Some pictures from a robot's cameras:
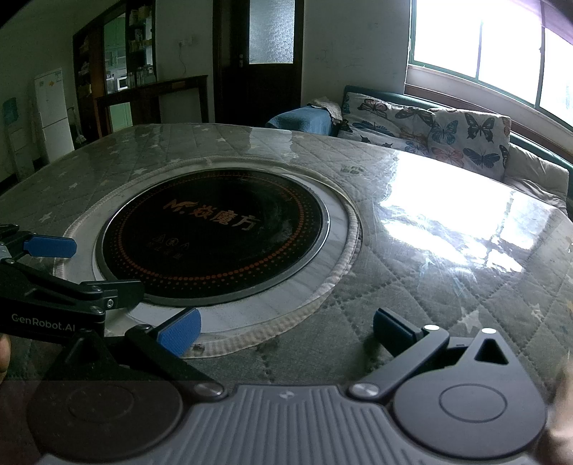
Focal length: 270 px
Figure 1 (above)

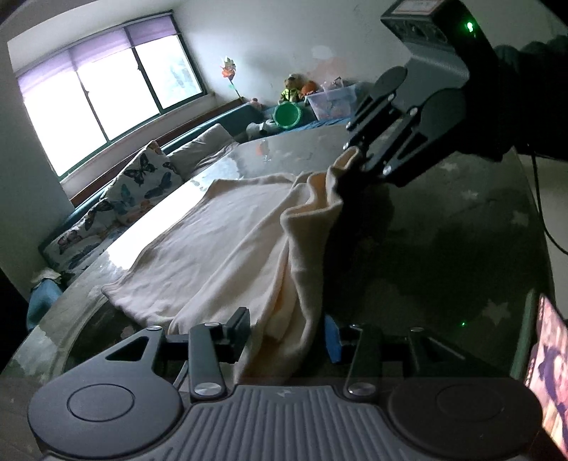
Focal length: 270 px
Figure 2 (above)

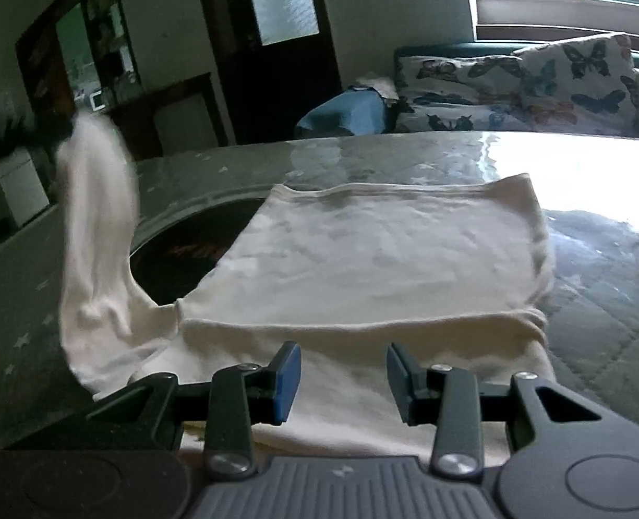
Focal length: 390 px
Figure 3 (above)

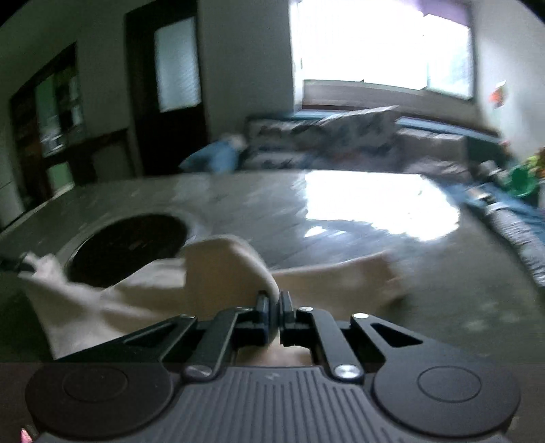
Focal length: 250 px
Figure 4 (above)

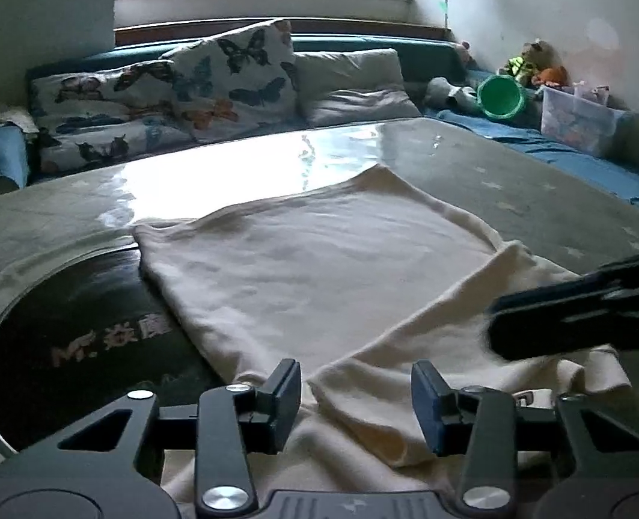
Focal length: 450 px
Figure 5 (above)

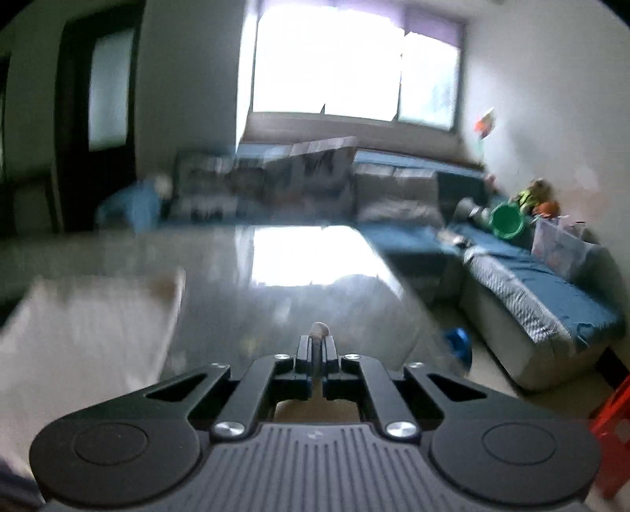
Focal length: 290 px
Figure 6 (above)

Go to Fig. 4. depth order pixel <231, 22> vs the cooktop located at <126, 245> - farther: pixel <231, 22>
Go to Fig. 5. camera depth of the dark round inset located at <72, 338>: 281 millimetres
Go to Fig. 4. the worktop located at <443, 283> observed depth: 244 millimetres
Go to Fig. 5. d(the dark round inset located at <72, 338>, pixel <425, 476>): 248 millimetres
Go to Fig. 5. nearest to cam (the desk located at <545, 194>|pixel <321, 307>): pixel <321, 307>
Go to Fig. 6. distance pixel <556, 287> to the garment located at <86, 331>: 1648 millimetres
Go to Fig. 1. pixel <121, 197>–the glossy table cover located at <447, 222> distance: 394 millimetres
